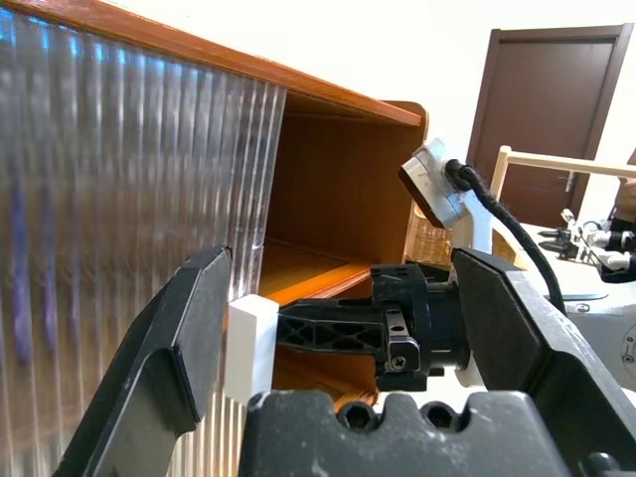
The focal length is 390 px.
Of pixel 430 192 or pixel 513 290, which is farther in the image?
pixel 430 192

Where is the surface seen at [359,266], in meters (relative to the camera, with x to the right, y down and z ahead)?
(0.044, 0.030, 0.416)

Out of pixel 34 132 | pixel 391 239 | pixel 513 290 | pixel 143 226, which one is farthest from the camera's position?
pixel 391 239

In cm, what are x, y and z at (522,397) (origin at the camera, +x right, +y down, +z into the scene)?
(3.2, 2.5, 6.1)

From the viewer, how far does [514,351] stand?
7.9 cm

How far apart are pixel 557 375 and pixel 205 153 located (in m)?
0.183

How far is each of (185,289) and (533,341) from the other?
68mm

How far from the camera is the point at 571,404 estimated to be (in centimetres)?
6.8

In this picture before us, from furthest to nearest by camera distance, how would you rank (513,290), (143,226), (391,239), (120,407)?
(391,239)
(143,226)
(513,290)
(120,407)

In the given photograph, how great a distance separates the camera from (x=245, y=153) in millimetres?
230

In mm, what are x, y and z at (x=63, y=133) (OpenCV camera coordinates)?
(-97, -40, 149)

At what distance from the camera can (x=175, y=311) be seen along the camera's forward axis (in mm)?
75

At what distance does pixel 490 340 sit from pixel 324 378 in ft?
1.311

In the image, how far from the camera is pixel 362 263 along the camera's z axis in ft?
1.396

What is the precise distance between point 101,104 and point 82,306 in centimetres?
8.6

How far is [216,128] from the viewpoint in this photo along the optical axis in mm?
209

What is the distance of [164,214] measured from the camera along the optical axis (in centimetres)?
19.3

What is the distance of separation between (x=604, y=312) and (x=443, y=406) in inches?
8.89

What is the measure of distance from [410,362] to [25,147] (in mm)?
190

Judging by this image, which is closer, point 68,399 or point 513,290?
point 513,290

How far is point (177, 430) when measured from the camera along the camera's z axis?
7.7 cm

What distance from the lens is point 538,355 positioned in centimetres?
7.2
